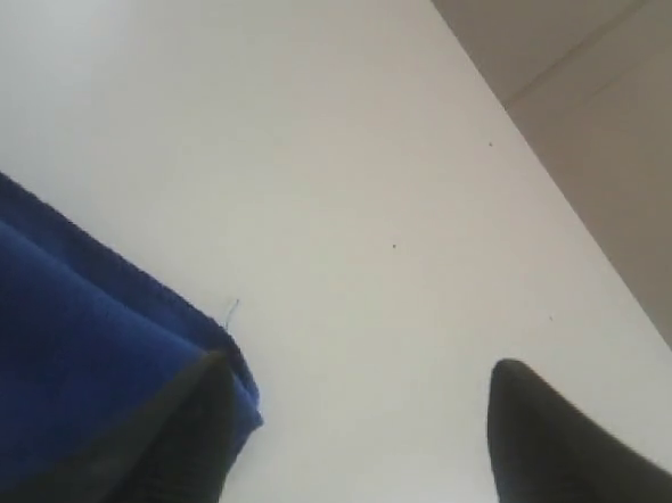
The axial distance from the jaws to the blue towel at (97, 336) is 6 cm.
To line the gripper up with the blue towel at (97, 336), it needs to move 8 cm left.
